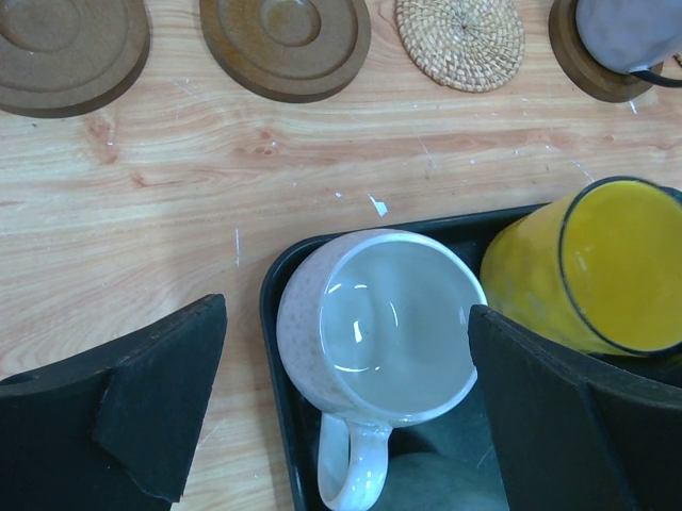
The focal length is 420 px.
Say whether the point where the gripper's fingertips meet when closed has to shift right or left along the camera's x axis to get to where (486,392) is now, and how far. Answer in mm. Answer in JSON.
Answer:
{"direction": "right", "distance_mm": 44}

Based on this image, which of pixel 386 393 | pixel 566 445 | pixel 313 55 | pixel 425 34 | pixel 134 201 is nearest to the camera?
pixel 566 445

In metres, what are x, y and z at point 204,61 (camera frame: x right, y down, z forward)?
(-0.089, -0.122, 0.255)

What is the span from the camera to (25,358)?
0.206 meters

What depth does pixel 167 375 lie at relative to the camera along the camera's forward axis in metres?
0.103

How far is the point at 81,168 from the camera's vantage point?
0.744ft

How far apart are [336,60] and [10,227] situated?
210 millimetres

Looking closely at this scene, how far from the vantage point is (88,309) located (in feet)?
0.712

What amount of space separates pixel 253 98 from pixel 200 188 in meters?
0.068

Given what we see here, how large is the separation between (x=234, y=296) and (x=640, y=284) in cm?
22.7

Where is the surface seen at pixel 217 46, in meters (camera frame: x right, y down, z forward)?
(-0.078, -0.128, 0.248)

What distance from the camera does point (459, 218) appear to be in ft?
0.842

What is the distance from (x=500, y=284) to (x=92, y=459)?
21.2cm

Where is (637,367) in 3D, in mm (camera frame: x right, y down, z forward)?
(141, 53, 200)

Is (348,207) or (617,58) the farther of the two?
(617,58)

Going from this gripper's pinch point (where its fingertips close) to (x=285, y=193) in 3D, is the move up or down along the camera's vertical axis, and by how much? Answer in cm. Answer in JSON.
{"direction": "up", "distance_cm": 5.9}

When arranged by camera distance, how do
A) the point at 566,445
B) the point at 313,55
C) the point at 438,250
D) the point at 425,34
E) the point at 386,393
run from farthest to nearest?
1. the point at 425,34
2. the point at 313,55
3. the point at 386,393
4. the point at 438,250
5. the point at 566,445

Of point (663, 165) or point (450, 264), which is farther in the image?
point (663, 165)

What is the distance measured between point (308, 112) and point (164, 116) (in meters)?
0.087

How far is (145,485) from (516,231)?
0.705ft

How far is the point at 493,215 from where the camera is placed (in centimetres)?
26.5

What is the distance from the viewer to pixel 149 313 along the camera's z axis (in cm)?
22.5

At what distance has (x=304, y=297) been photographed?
17.9 cm

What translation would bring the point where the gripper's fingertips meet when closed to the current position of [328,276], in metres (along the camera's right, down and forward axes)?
(-0.007, -0.012, 0.023)

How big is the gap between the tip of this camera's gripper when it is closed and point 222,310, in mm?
44

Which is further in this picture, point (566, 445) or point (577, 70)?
point (577, 70)

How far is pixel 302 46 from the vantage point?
265mm
